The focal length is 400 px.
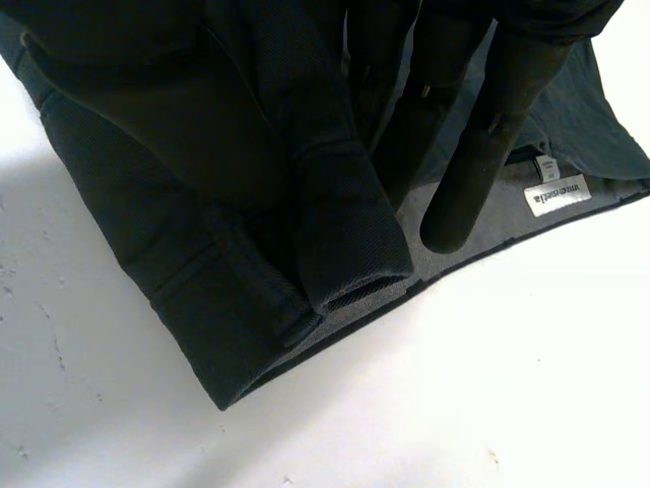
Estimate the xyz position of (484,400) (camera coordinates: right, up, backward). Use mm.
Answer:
(71, -70, -174)

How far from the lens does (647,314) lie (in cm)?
25.7

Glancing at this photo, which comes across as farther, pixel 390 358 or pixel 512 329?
pixel 512 329

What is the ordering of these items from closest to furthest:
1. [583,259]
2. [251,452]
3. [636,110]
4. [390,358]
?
[251,452], [390,358], [583,259], [636,110]

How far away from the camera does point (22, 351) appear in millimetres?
105

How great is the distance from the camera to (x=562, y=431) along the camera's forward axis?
190 mm

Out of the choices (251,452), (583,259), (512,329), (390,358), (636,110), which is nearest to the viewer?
(251,452)

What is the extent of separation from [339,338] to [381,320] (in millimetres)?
21

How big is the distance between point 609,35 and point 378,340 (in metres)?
0.40

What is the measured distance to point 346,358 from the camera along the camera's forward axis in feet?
0.48

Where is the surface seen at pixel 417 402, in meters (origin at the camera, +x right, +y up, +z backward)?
(0.038, -0.064, -0.157)

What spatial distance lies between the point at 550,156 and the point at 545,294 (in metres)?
0.09

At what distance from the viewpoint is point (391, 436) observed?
0.485 ft

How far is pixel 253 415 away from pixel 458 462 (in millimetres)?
89

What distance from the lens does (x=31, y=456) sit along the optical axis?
10.2 centimetres

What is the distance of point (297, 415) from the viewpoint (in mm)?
134

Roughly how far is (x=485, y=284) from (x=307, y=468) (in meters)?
0.12

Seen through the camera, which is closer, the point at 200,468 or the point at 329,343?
the point at 200,468

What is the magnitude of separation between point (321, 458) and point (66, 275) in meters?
0.10

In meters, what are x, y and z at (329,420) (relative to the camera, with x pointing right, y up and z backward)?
(0.003, -0.062, -0.138)

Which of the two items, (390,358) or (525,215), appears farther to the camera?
(525,215)

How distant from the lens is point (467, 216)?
130 millimetres

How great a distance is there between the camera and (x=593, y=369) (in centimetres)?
21.5
